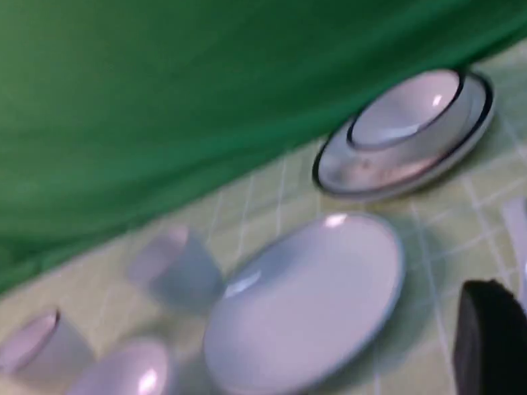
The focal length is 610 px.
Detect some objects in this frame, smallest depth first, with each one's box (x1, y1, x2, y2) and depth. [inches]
white plate: [203, 213, 405, 395], 18.9 in
white cup: [127, 226, 224, 314], 20.3 in
white bowl: [346, 69, 472, 161], 21.8 in
white plate: [312, 73, 495, 202], 23.9 in

